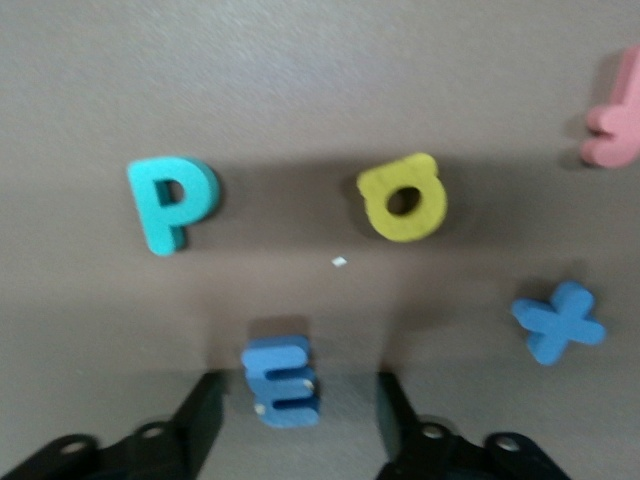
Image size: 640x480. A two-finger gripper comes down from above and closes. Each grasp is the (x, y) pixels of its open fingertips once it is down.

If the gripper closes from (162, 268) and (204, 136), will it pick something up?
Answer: Yes

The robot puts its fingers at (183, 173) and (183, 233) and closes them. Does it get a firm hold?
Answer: No

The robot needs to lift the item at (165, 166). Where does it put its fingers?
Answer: [[115, 222], [251, 183]]

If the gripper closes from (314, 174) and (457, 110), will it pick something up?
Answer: No

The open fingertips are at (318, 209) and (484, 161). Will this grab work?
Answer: Yes

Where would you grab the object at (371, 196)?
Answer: [[334, 223], [475, 171]]

